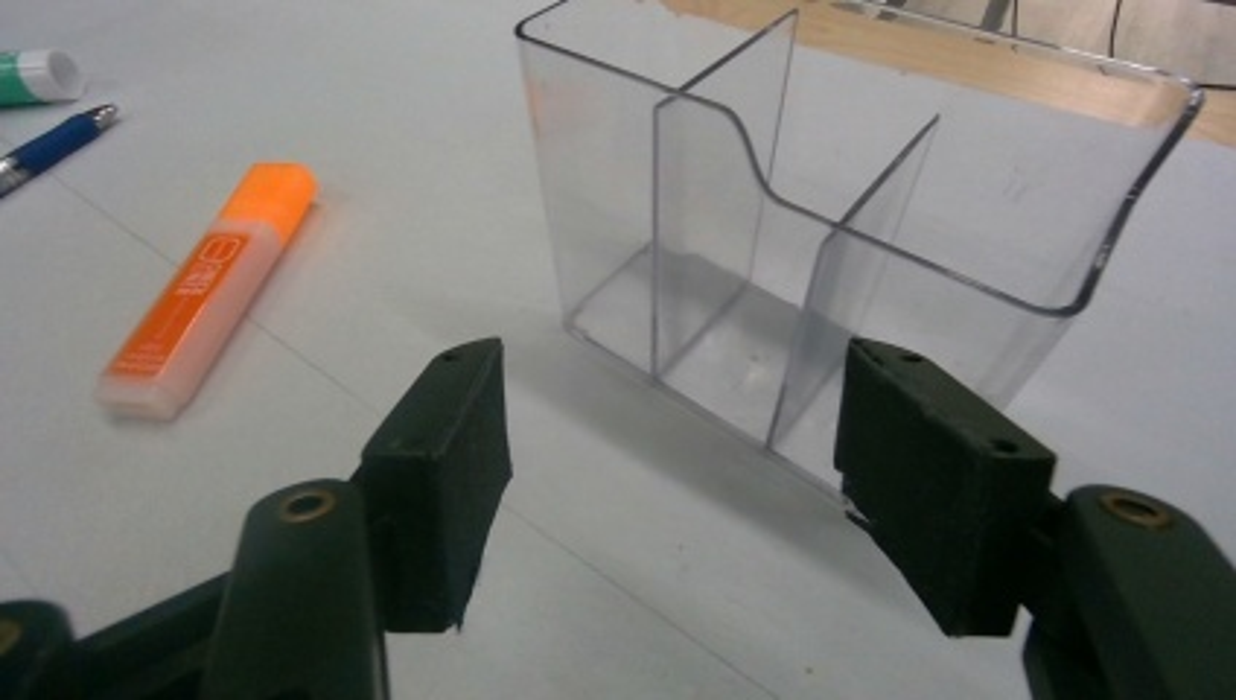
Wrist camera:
* **physical length of the highlighter at (153, 377):** 0.114 m
* **breadth of the highlighter at (153, 377):** 0.026 m
* **closer: the pen at (80, 129) or the highlighter at (153, 377):** the highlighter
